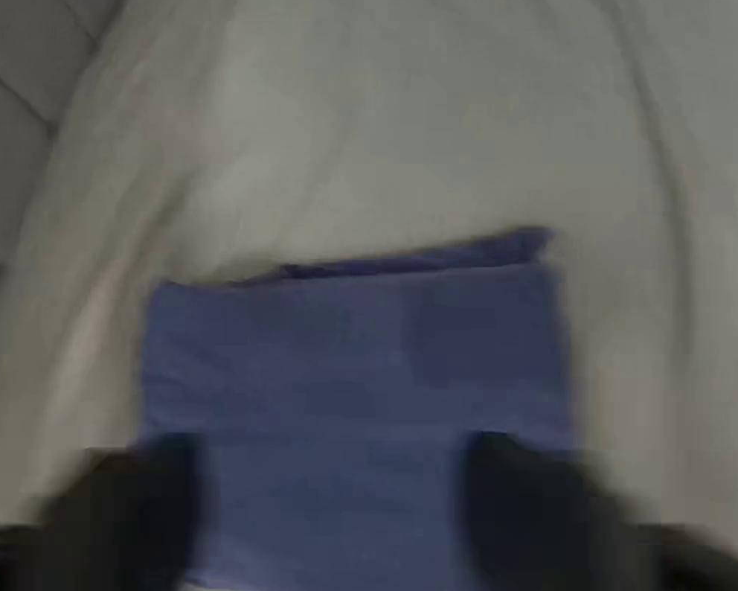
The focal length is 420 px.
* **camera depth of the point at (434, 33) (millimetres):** 286
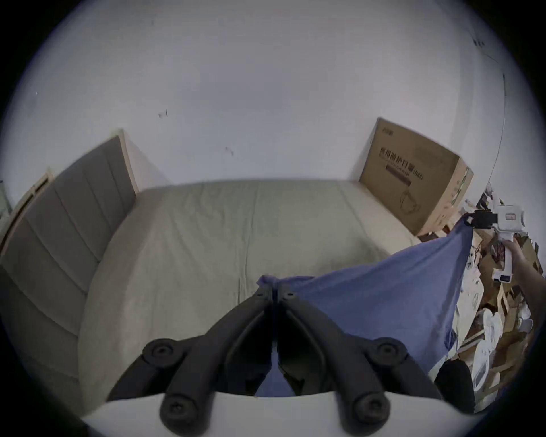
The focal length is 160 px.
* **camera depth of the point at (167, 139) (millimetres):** 645
